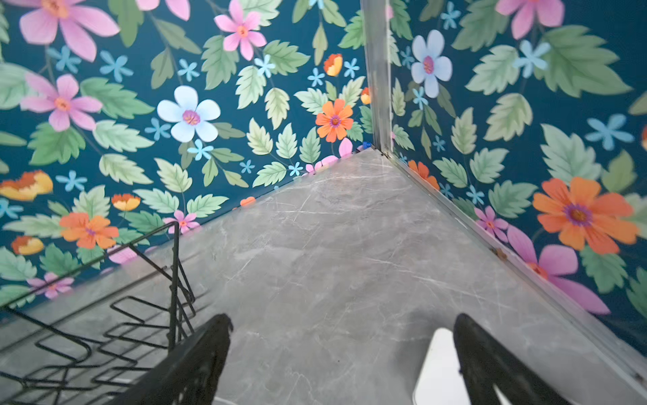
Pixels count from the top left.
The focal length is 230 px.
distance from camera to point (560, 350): 22.9 cm.
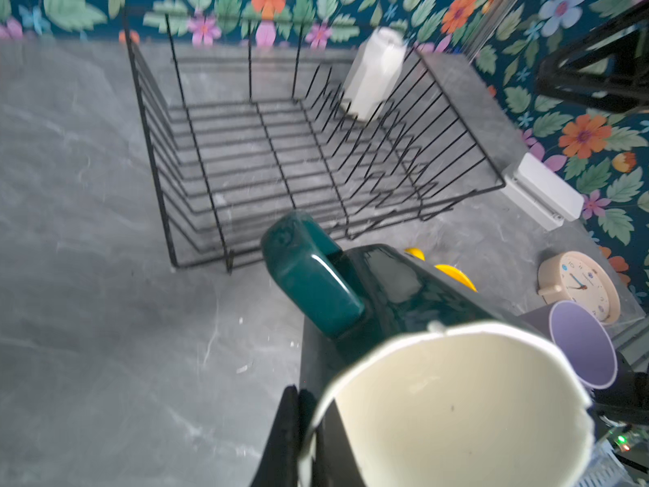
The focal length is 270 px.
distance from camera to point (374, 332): 7.7 cm.
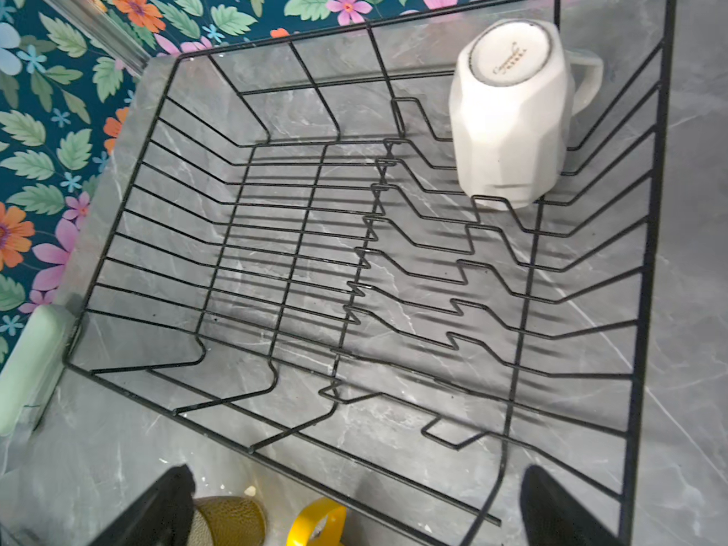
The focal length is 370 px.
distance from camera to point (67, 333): 51.6 cm.
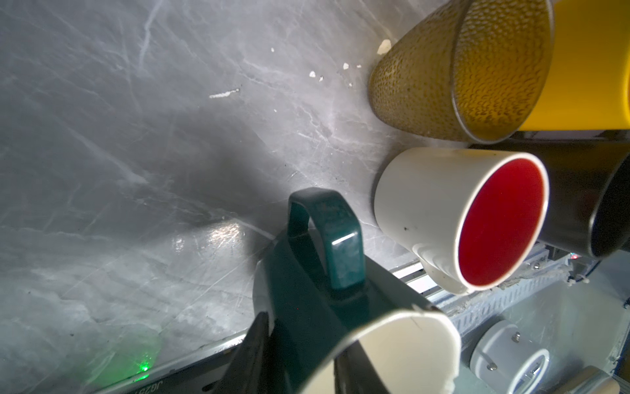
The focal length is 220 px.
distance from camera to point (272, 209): 17.0 cm.
